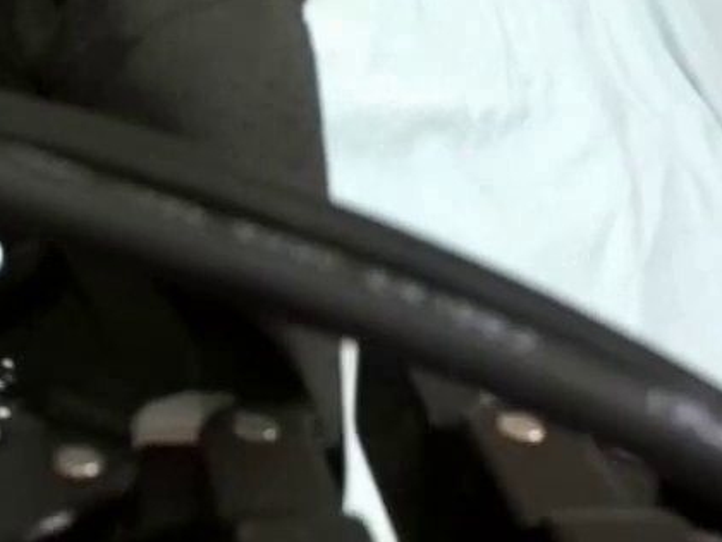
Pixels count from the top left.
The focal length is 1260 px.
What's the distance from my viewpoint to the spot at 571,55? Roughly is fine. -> It's roughly 81 centimetres from the lens.
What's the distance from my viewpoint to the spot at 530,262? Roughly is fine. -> It's roughly 67 centimetres from the lens.
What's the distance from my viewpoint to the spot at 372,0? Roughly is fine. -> It's roughly 61 centimetres from the lens.
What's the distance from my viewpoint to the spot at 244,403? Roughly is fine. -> It's roughly 14 centimetres from the lens.
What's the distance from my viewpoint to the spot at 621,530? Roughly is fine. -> It's roughly 11 centimetres from the lens.
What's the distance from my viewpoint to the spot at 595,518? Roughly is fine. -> It's roughly 11 centimetres from the lens.
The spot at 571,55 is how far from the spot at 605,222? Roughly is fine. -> 11 centimetres or so.
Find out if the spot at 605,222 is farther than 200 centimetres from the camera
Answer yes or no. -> No.
